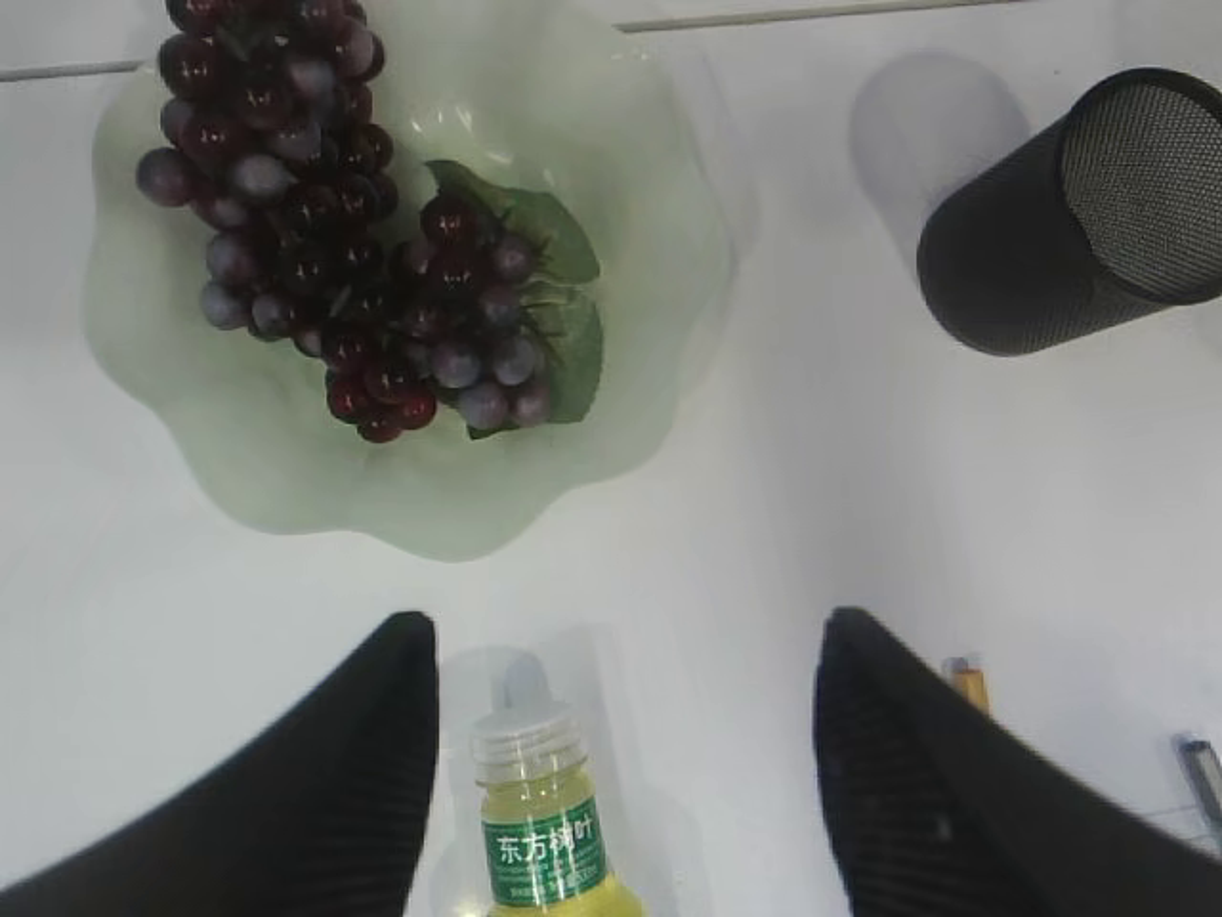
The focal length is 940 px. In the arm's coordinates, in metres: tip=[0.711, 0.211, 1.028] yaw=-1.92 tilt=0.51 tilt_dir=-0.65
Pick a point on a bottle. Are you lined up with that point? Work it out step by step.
Bottle: pixel (548, 868)
Going straight down, the gripper lands at: (514, 583)
Gap right in the image ≈ 0.011 m
Gap up in the image ≈ -0.091 m
Image right, in the arm's axes = (cos(yaw), sin(yaw)) = (cos(-1.92), sin(-1.92)) = (-0.342, -0.940)
Image up, in the arm's axes = (-sin(yaw), cos(yaw)) = (0.940, -0.342)
Move = gap right · image right + gap up · image up = 0.011 · (-0.342, -0.940) + (-0.091) · (0.940, -0.342) = (-0.089, 0.021) m
Goal = tip + move = (0.711, 0.211) + (-0.089, 0.021) = (0.622, 0.232) m
Length of the move = √((-0.089)² + 0.021²) = 0.091 m
Lined up (within 0.02 m)? 0.091 ≥ 0.02, so no
